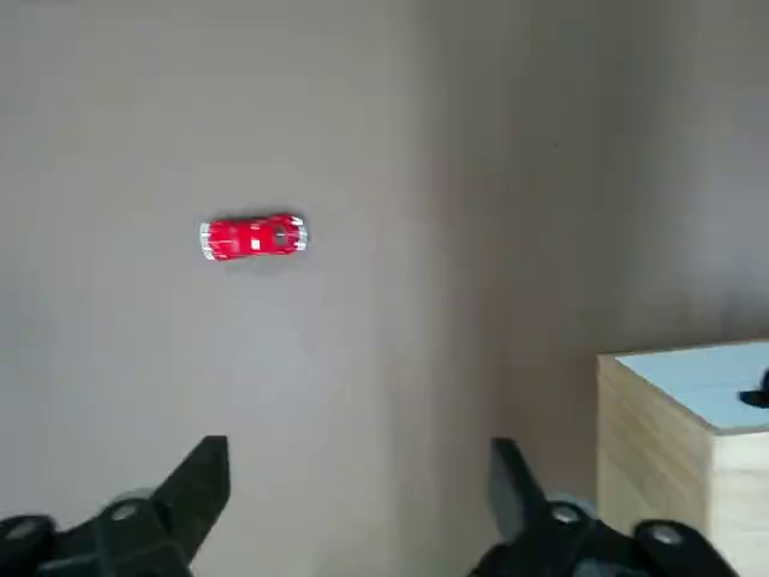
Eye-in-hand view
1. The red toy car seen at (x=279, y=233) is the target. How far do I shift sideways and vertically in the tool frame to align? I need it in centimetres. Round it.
left: 12 centimetres, up: 7 centimetres
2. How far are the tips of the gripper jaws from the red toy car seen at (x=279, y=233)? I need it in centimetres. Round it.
40 centimetres
